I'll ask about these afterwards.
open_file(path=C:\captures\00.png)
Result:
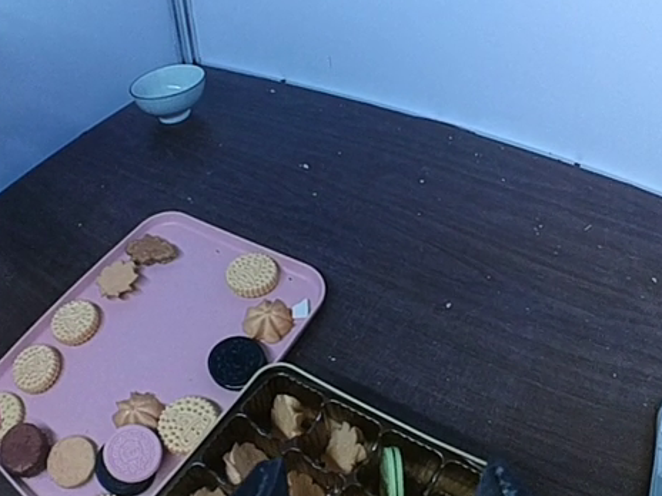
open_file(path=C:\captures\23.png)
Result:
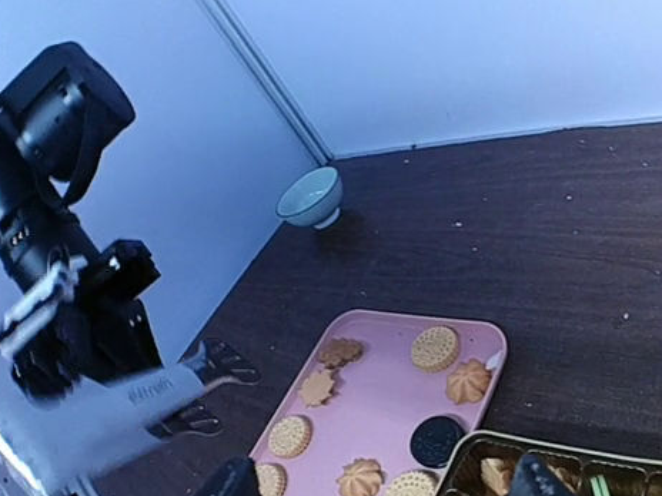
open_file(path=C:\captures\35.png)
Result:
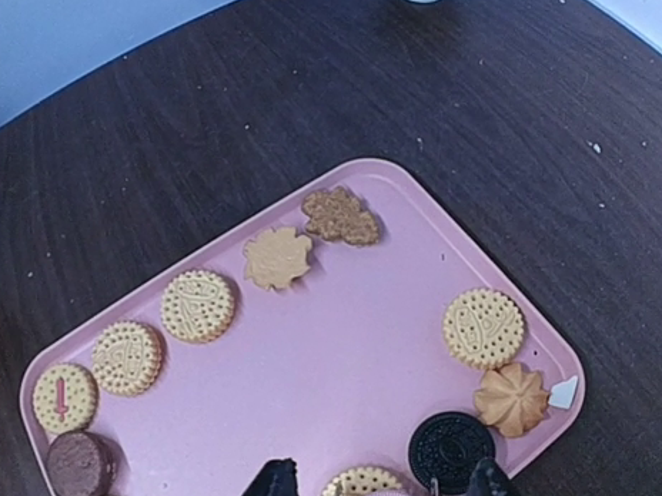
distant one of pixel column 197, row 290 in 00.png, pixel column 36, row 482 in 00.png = pixel column 197, row 290 in 00.png
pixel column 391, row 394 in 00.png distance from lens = 35.7 centimetres
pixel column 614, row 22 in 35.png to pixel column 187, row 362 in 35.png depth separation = 12.9 centimetres
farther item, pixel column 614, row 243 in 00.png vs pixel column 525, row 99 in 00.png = pixel column 525, row 99 in 00.png
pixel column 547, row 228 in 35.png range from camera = 30.5 centimetres
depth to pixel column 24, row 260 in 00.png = 47.5 centimetres
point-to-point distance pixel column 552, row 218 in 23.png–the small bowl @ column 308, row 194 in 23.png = 39.5 centimetres
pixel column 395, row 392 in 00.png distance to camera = 35.8 centimetres
